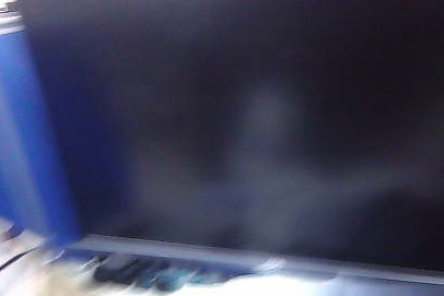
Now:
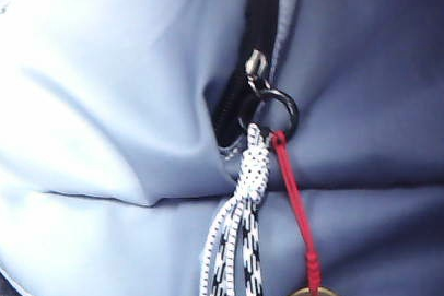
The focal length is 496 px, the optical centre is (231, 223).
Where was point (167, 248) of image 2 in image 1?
out of view
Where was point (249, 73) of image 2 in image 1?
out of view
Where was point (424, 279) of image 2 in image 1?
out of view
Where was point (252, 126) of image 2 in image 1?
out of view
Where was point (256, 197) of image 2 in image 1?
out of view
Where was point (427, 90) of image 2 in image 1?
out of view
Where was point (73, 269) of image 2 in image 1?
out of view
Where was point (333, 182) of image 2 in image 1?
out of view
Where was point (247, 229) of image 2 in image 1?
out of view
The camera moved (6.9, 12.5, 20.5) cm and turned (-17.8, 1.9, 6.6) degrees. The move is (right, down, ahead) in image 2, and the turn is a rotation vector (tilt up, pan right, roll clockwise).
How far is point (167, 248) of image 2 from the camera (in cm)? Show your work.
Same point in image 1: out of view, so can't triangulate
Depth by eye ≈ 20.2 cm
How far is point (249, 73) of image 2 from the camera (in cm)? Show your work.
Same point in image 1: out of view, so can't triangulate
Depth by eye ≈ 19.2 cm
